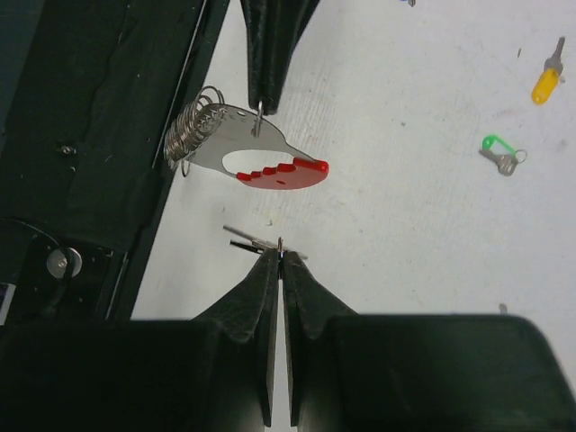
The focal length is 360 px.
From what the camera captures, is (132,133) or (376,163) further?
(376,163)

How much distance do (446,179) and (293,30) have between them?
34.6 cm

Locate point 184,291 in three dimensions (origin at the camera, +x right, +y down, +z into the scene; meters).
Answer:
(-0.103, 0.077, 0.356)

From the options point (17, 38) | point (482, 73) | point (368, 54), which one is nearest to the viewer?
point (17, 38)

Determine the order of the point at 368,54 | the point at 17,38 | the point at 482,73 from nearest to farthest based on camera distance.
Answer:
the point at 17,38, the point at 368,54, the point at 482,73

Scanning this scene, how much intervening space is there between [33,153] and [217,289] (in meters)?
0.216

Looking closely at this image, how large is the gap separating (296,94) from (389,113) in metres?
0.108

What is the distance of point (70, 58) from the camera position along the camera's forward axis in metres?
0.333

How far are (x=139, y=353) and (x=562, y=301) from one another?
22.22 inches

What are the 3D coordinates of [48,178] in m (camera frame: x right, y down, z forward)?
(-0.224, -0.034, 0.330)

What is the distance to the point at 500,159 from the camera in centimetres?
42.7

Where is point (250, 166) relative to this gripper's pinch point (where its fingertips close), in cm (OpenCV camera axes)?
(-3.4, -6.8, 21.9)

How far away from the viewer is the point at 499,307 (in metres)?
0.430

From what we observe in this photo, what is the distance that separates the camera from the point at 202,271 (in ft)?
1.180

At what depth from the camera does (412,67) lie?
1.326 ft

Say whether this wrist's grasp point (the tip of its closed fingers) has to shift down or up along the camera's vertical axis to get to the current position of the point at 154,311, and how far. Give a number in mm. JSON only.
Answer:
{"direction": "down", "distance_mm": 78}

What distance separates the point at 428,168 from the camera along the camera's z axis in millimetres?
409

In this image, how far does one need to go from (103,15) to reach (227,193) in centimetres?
20.8

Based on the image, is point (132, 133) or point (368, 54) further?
point (368, 54)

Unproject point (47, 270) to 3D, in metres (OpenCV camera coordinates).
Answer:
(-0.218, 0.051, 0.320)

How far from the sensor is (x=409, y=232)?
40.5 cm

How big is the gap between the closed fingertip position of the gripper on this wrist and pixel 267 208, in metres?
0.225

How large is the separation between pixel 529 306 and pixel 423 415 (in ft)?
1.687

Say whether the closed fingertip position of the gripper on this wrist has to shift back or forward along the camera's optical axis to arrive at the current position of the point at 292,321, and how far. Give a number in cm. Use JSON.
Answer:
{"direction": "back", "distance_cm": 6.9}

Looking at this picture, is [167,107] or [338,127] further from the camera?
[338,127]

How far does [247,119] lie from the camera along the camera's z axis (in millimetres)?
170

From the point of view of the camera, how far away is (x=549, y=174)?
443 mm
